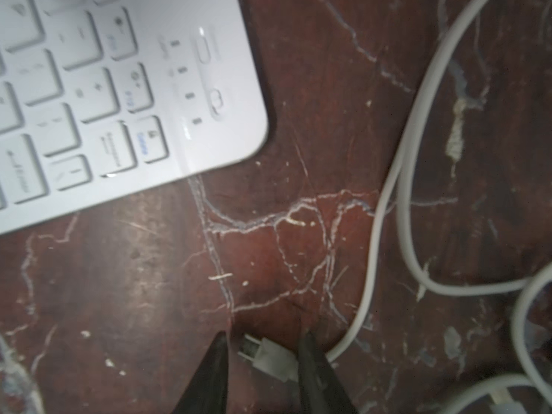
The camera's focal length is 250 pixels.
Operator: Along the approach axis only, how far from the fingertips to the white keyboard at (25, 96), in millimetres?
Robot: 29mm.
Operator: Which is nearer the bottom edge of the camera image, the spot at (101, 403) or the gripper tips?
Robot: The spot at (101, 403) is nearer the bottom of the camera image than the gripper tips.
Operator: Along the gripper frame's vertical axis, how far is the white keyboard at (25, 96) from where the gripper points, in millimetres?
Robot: It's 79mm up in the gripper's frame.
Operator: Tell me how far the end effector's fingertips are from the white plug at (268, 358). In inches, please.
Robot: Estimated at 0.4in.
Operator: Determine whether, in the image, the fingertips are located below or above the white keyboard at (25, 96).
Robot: In the image, the fingertips are below the white keyboard at (25, 96).
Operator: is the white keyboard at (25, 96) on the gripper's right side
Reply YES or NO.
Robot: NO.
